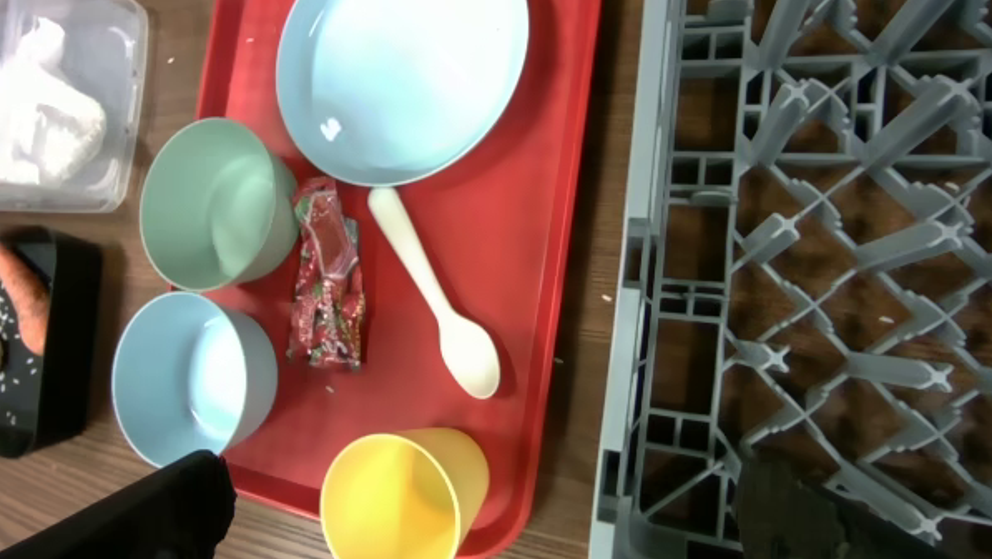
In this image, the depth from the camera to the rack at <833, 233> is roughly 28.2 centimetres.
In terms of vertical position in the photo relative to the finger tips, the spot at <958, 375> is further up.
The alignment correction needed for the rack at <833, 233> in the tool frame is 18.5 centimetres to the right and 2.3 centimetres down.
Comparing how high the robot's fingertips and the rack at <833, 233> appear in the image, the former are lower.
